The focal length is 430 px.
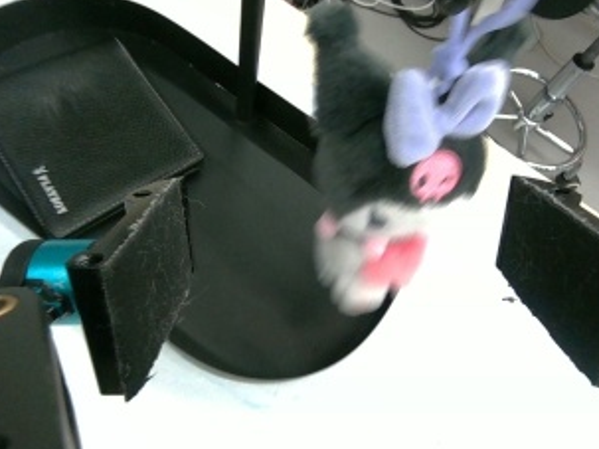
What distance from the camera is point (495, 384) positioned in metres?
0.250

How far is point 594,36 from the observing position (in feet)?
4.786

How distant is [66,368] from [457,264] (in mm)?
234

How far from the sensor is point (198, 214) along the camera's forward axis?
26.2 cm

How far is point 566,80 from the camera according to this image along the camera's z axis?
3.005ft

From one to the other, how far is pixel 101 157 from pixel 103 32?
0.360 ft

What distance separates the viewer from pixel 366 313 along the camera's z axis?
243 millimetres

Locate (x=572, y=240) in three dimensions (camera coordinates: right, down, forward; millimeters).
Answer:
(54, 3, 83)

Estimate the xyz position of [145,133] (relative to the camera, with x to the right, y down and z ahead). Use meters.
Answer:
(-0.092, -0.055, 0.260)

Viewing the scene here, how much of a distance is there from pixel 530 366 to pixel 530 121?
98.6cm

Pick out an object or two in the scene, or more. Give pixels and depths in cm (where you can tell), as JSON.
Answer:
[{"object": "black oval tray", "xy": [269, 287], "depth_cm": 25.0}, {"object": "black wallet", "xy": [80, 133], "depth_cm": 25.4}, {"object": "small grey plush toy", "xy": [388, 177]}]

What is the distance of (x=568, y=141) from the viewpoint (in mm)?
1167

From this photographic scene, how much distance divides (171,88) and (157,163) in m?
0.071

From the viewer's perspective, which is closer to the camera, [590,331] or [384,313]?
[590,331]

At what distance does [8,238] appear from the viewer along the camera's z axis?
24.0 cm

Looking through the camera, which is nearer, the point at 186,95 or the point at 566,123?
the point at 186,95

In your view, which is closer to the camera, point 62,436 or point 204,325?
point 62,436

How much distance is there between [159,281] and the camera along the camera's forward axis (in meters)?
0.092
